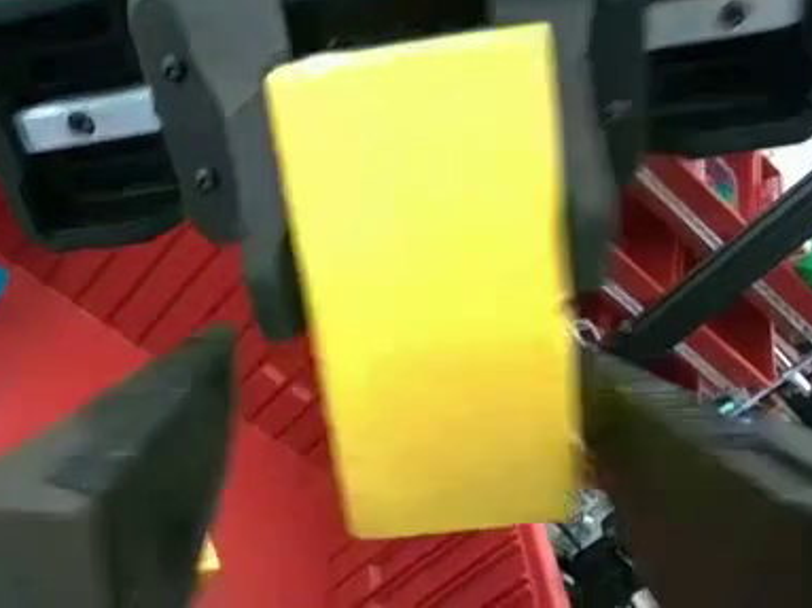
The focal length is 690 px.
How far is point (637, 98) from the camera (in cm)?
13.6
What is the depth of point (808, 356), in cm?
239.8
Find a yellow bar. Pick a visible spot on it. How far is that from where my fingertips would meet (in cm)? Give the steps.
Where the fingertips would meet: pixel (396, 353), depth ≈ 11.0 cm
Yellow bar: pixel (431, 270), depth ≈ 7.8 cm
Forward = object depth - fingertip depth = 7.8 - 11.0 = -3.2 cm
Right of the fingertips ≈ 0.1 cm
Down from the fingertips ≈ -1.5 cm
Total distance = √(forward² + right² + down²) = √((-3.2)² + 0.1² + (-1.5)²) = 3.5 cm
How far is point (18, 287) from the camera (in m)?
0.561
